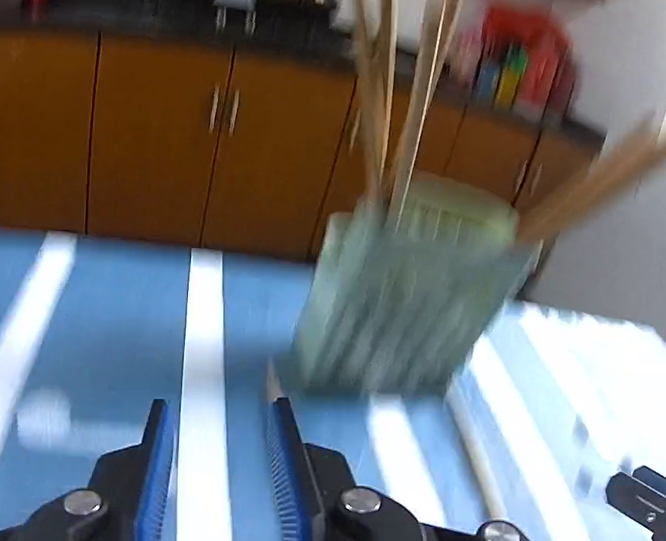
**Question:** From the camera's point of view, is the pale green perforated holder seen at (406, 299) more than 10 cm away? Write "n/a" for anything that's not in the picture.
**Answer:** yes

